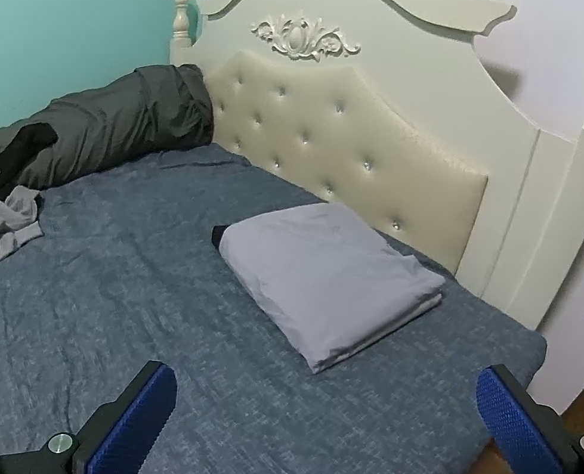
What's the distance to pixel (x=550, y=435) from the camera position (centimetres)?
That's 6.0 centimetres.

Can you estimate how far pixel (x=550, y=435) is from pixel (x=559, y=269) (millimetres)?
About 585 millimetres apart.

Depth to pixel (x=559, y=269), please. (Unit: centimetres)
Close to 50.4 centimetres.

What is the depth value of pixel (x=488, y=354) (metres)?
I'd estimate 0.500 metres.

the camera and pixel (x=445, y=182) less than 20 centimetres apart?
no

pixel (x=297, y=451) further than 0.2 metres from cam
yes

